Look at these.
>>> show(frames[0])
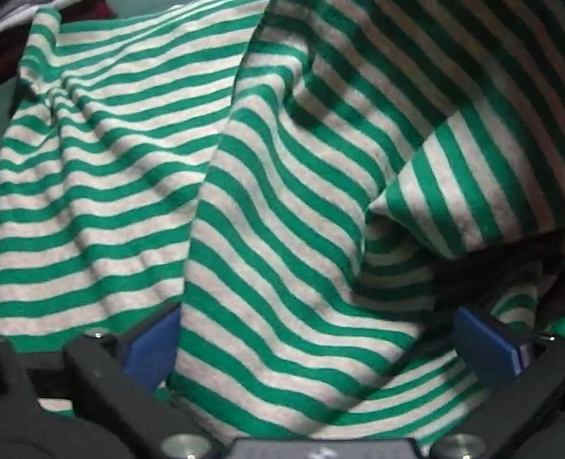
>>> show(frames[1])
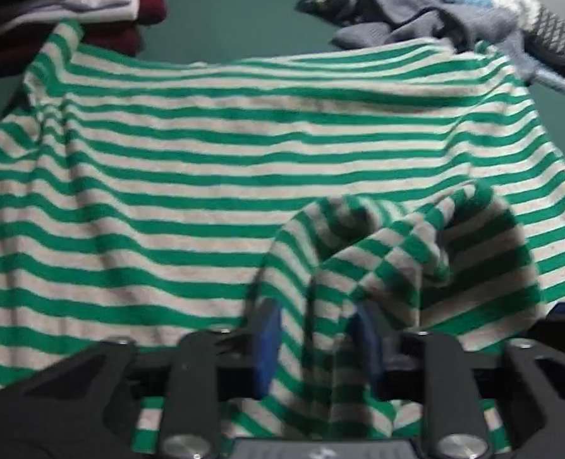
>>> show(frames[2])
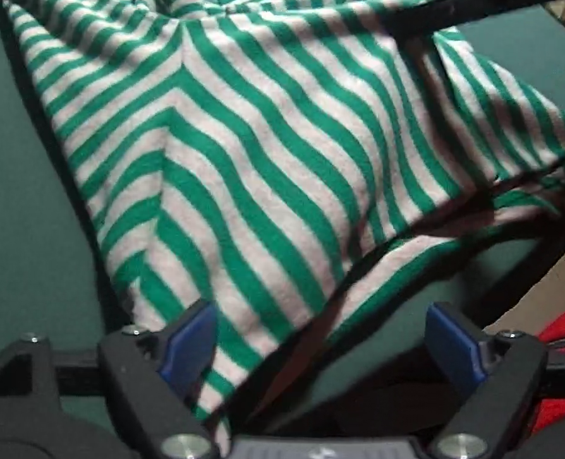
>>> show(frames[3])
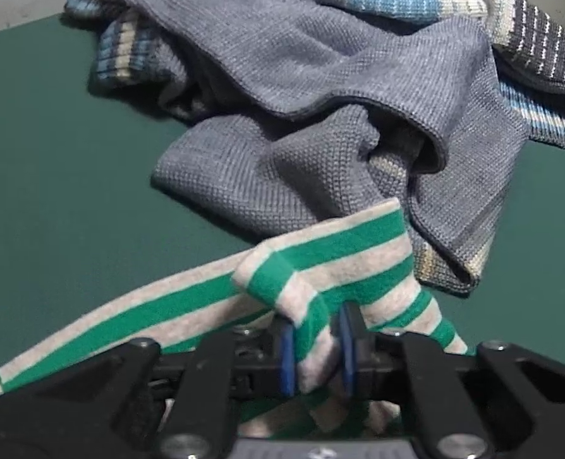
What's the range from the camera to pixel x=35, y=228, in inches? 7.8
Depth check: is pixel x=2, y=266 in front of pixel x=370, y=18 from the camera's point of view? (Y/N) Y
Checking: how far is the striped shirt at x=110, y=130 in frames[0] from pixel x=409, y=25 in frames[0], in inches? 7.4
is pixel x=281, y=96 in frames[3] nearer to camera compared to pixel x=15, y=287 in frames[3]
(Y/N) N
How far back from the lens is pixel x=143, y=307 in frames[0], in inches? 8.1
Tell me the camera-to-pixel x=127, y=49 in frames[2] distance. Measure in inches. 9.2
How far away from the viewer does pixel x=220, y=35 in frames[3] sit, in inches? 8.3
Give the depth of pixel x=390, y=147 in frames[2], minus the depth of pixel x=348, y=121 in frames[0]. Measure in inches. 2.4
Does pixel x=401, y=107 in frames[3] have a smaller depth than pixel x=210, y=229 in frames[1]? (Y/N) Y
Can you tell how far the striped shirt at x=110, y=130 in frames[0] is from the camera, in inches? 10.4
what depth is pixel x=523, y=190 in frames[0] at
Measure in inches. 5.4
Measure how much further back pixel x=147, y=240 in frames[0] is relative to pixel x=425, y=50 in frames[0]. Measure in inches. 3.2
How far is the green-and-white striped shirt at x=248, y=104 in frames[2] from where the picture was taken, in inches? 8.5
